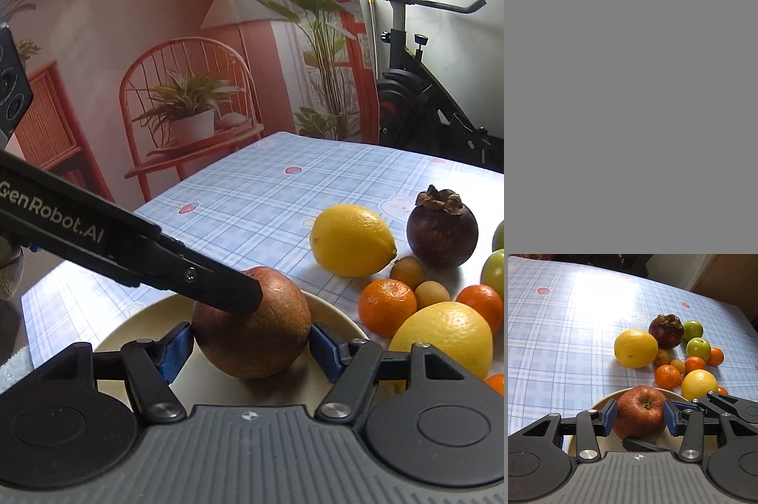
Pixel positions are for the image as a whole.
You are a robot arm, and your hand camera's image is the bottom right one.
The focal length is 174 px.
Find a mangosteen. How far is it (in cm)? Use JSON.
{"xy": [666, 332], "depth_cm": 25.8}
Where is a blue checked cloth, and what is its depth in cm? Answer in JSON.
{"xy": [539, 344], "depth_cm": 20.8}
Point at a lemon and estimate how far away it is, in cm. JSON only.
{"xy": [636, 347], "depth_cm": 21.2}
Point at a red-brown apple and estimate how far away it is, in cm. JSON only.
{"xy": [643, 413], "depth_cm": 13.7}
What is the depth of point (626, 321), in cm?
29.8
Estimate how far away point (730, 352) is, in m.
0.374
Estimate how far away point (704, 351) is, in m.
0.278
